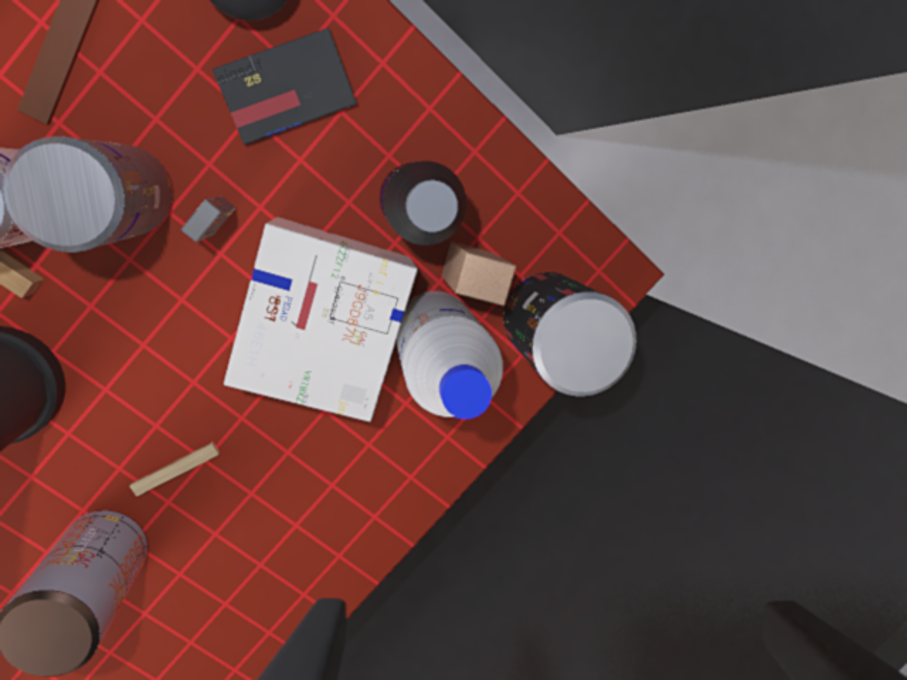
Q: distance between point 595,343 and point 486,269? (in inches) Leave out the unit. 4
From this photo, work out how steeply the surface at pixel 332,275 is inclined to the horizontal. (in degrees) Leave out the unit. 0
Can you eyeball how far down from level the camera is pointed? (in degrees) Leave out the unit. 75
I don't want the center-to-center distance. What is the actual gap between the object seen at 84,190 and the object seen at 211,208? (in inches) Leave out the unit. 1
